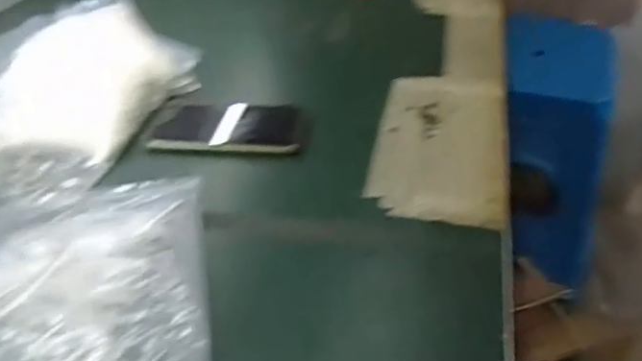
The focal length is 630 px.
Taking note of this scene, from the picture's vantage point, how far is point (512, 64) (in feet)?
3.846

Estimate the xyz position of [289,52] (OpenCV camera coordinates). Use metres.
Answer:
(-0.056, -0.243, 1.225)

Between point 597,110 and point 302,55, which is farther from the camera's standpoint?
point 302,55

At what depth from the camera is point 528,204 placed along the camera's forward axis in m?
1.213

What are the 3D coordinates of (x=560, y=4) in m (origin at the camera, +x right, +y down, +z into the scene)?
(0.485, -0.355, 1.260)

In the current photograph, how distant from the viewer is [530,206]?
47.65 inches

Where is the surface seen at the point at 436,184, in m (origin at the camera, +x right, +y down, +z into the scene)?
(0.112, 0.004, 0.602)

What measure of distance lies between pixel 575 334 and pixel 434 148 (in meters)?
0.546

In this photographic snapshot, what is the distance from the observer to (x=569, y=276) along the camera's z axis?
1.216m

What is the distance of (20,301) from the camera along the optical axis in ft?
1.625

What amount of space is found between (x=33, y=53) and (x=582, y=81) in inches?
33.91

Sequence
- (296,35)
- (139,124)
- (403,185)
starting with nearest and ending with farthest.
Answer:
(403,185) < (139,124) < (296,35)

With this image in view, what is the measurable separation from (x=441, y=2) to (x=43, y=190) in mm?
553

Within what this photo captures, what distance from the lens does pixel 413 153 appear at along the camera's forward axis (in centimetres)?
64.3

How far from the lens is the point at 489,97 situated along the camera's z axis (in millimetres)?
690

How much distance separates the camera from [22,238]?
57.1 cm

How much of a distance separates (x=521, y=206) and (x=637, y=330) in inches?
17.58

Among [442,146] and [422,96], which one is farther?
[422,96]

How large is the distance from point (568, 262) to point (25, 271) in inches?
39.11

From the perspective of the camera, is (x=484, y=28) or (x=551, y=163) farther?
(x=551, y=163)

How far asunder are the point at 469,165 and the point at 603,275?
0.986 meters

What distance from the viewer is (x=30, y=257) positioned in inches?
21.85

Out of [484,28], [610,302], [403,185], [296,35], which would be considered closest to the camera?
[403,185]
